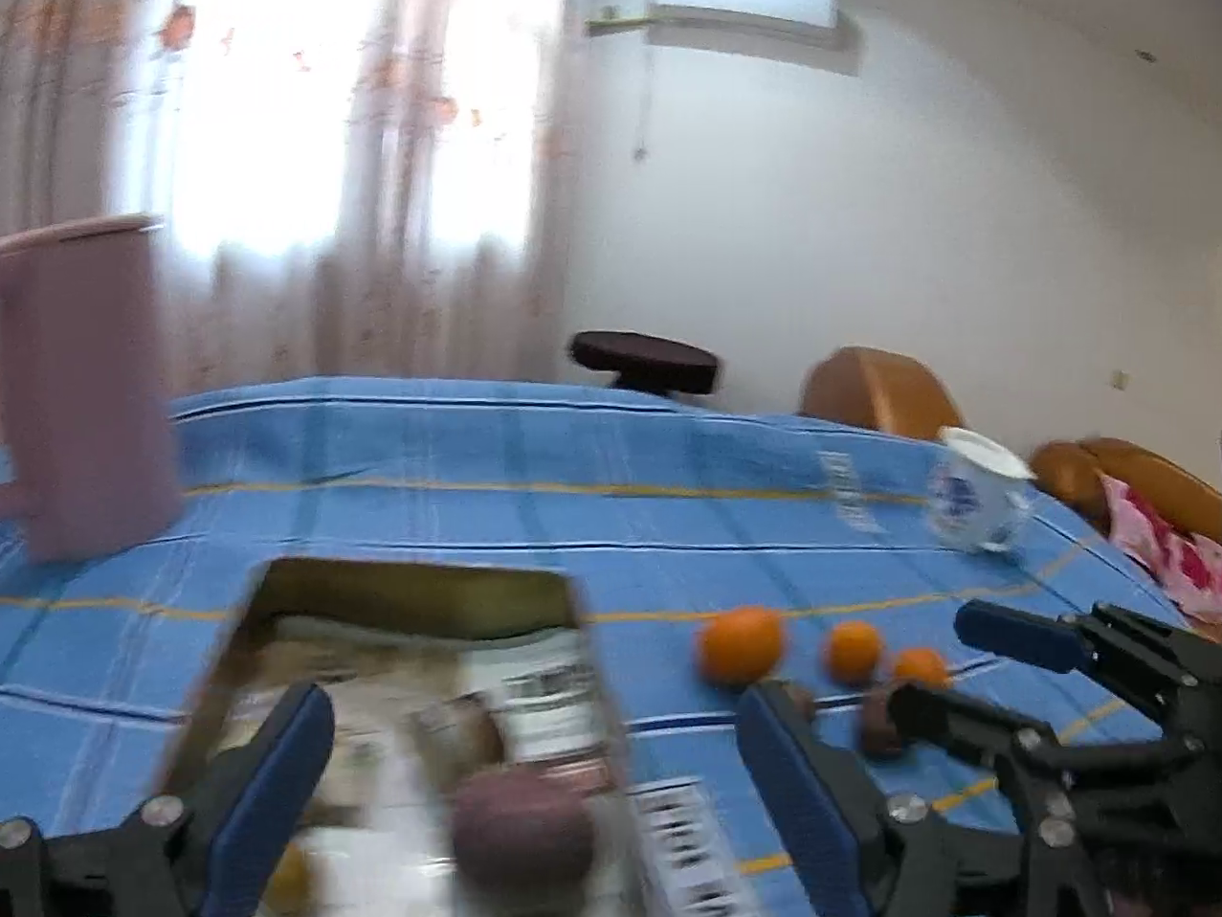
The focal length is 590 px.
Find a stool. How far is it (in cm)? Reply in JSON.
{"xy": [647, 363], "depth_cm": 202.2}
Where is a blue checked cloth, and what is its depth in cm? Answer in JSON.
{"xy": [679, 514], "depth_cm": 43.5}
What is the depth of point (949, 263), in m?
1.85
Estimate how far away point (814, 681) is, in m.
0.28
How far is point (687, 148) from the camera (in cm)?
208.1
